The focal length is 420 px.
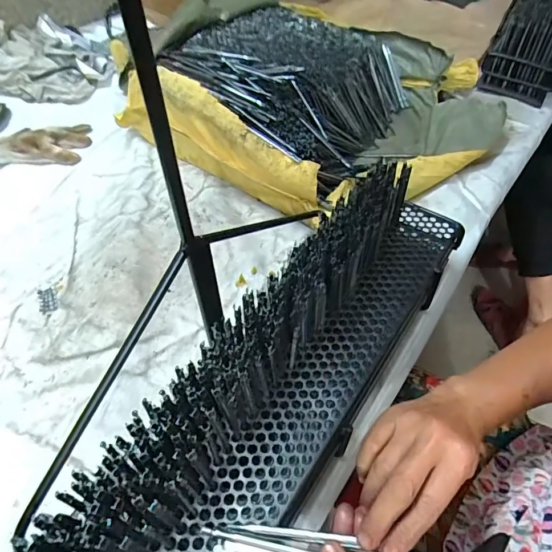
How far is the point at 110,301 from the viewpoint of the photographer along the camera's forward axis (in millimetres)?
551

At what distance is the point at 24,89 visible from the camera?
0.864 metres

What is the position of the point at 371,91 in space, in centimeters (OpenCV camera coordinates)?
(18.1, -34.5, 76.5)

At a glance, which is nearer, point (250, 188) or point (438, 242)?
point (438, 242)

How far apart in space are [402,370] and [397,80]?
0.648m

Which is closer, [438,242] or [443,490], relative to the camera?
[443,490]

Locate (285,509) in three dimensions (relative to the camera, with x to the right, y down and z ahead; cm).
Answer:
(0.9, 18.1, 32.6)

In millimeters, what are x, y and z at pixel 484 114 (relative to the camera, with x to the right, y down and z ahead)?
(406, -313, 775)

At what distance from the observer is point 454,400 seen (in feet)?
1.096

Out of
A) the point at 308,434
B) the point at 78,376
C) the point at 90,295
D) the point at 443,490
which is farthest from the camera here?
the point at 90,295

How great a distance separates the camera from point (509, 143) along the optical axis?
76.1 cm

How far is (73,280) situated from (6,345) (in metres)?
0.108

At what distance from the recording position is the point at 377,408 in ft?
1.521

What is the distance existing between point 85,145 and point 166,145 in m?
0.646

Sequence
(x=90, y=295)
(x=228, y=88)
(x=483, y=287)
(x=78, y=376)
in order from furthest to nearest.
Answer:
(x=483, y=287) → (x=228, y=88) → (x=90, y=295) → (x=78, y=376)

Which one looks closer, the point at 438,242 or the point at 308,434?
the point at 308,434

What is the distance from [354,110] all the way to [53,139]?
536mm

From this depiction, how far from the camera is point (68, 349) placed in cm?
51.5

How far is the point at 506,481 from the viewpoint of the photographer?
0.420m

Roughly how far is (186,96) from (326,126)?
0.227 meters

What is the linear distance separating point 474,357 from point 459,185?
65.8 centimetres

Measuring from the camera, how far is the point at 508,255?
1330 millimetres

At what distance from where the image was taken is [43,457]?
1.457 ft
